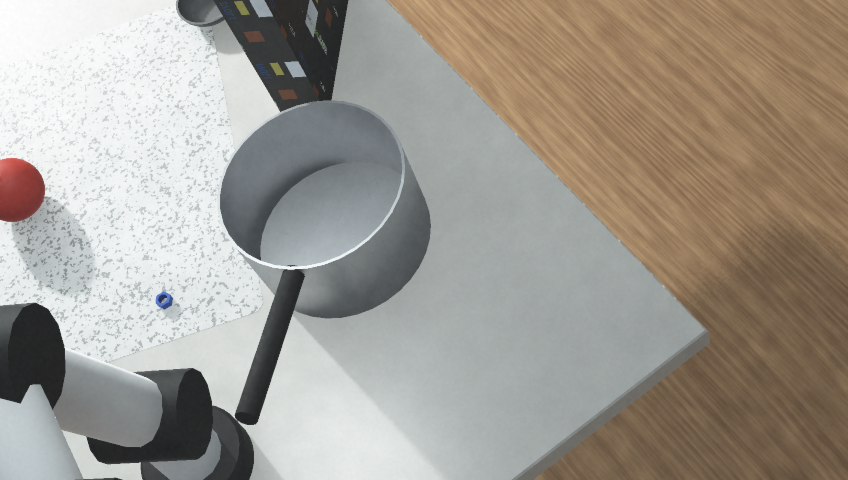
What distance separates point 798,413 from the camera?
2020 mm

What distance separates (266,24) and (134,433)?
1.523 ft

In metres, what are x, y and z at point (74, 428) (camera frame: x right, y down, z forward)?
(-0.289, 0.156, 1.180)

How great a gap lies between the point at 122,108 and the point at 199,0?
16.9 centimetres

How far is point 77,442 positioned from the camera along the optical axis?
1.498m

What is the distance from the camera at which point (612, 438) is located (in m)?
2.073

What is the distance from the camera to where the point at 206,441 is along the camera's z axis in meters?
1.343

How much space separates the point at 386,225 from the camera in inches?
55.15

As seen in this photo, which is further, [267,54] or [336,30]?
[336,30]

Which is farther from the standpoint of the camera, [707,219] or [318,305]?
[707,219]

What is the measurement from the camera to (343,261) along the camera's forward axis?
1.395 meters

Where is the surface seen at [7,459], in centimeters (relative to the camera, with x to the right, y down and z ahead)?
(-29.4, 15.5, 100.9)

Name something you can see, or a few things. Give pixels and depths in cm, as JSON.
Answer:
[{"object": "pot", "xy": [319, 214], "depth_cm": 155.8}]

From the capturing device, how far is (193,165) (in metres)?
1.641

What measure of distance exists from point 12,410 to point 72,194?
2.221ft

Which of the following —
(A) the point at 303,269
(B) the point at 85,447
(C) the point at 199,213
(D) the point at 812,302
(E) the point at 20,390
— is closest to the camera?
(E) the point at 20,390

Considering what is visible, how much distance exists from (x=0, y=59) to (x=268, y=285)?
22.31 inches

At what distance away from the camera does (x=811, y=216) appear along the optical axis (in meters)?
2.166
